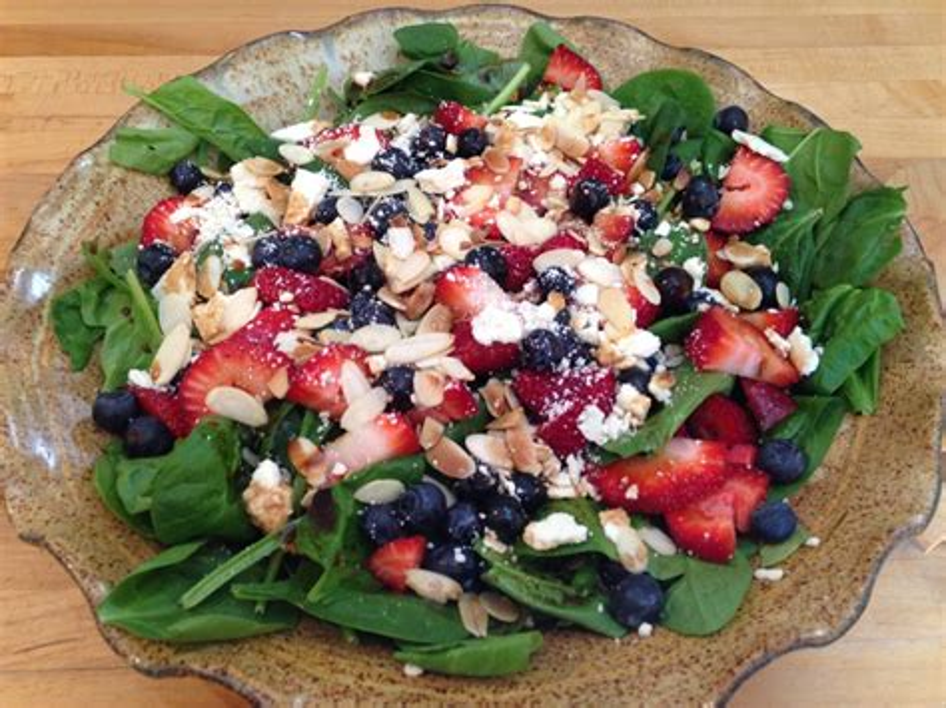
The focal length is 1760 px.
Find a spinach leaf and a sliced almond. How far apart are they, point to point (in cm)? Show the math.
Spinach leaf: at (182, 625), depth ≈ 45.7 cm
Sliced almond: at (236, 405), depth ≈ 49.5 cm
Difference in the image plane ≈ 5.6 cm
Depth difference = 49.5 - 45.7 = 3.8 cm
Total distance = √(difference in the image plane² + depth difference²) = √(5.6² + 3.8²) = 6.8 cm
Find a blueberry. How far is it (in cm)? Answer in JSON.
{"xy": [456, 563], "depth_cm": 47.3}
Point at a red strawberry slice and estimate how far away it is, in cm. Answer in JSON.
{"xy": [238, 363], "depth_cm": 50.1}
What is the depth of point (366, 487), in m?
0.48
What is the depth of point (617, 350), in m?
0.50
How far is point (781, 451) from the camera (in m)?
0.50
